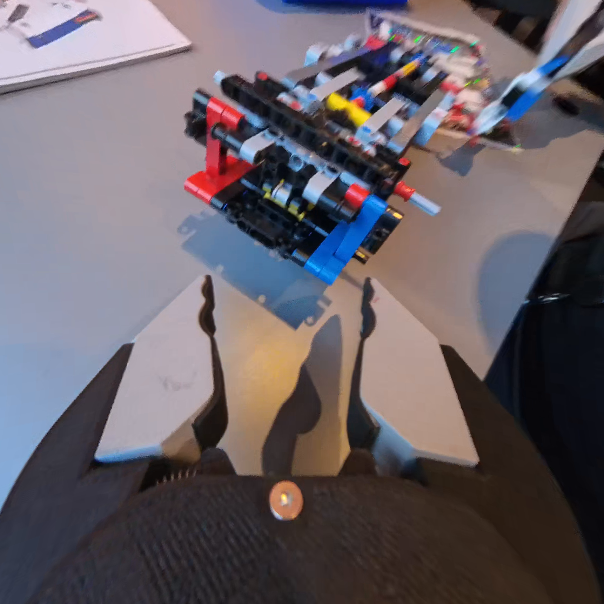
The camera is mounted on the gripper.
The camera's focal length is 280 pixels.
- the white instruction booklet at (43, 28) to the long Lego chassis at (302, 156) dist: 26.8 cm
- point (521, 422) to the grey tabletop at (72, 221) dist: 40.5 cm
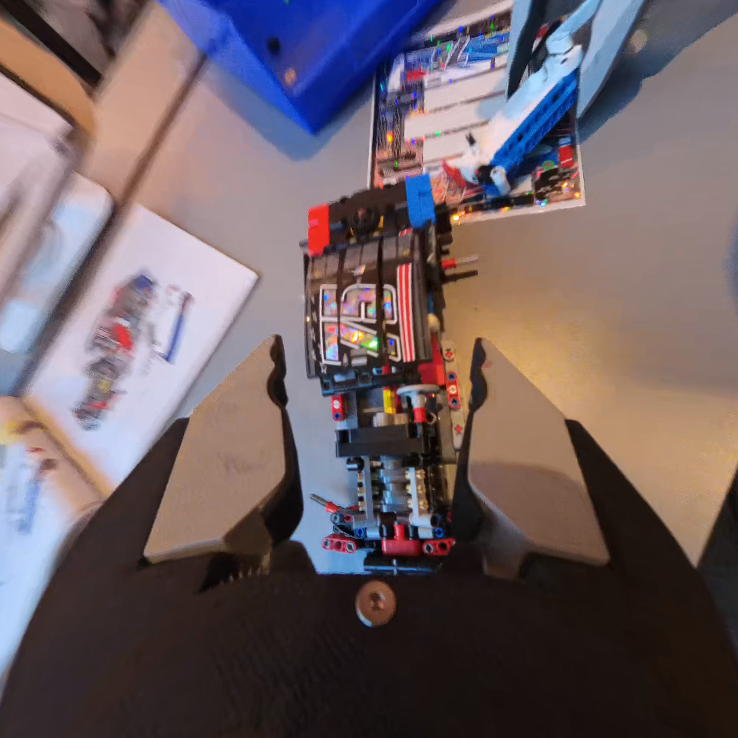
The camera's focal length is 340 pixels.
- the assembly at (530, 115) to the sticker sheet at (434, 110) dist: 9.1 cm
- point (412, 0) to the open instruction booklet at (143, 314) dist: 36.8 cm
